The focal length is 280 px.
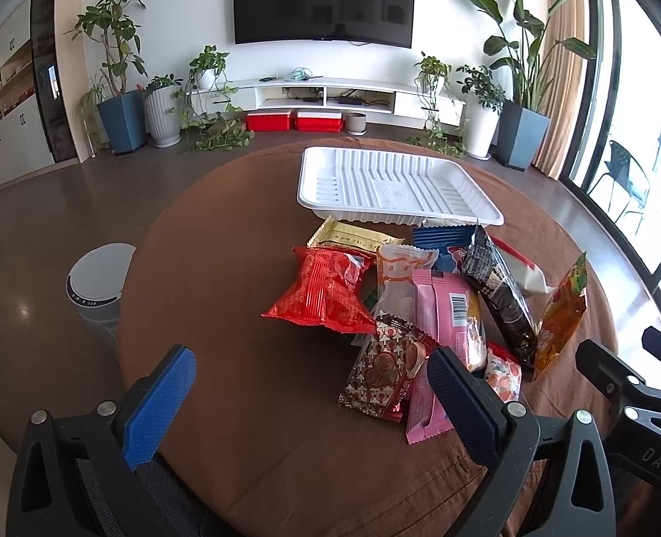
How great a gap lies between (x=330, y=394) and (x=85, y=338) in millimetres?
1172

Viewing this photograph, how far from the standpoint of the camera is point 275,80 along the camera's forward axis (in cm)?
196.8

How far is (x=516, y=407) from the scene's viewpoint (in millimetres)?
66

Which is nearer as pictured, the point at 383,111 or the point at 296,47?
the point at 296,47

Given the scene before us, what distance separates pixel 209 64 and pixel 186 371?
260.6 cm

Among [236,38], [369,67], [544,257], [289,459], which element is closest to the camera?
[289,459]

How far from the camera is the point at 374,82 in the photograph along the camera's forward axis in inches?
81.77

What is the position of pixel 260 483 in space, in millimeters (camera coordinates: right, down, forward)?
(-51, 164, 163)

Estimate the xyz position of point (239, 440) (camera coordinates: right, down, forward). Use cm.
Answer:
(-7.1, 13.9, 18.7)

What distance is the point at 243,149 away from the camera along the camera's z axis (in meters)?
2.01

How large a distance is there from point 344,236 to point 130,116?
2904 mm

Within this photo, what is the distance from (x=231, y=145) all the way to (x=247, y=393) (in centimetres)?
224.0

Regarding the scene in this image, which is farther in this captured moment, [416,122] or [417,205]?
[416,122]

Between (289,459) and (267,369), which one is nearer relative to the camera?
(289,459)

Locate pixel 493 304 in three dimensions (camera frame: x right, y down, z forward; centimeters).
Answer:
(15.0, 3.2, 22.7)

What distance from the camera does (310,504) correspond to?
0.504ft

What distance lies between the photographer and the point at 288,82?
1923 mm

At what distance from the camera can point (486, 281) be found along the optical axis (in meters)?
0.22

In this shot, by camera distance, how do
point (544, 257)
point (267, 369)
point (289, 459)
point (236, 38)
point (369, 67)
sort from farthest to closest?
point (369, 67)
point (236, 38)
point (544, 257)
point (267, 369)
point (289, 459)

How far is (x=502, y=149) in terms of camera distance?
7.492ft

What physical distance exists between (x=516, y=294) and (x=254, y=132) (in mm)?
2641

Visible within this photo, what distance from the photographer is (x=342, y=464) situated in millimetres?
180

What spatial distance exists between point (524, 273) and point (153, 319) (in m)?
0.42
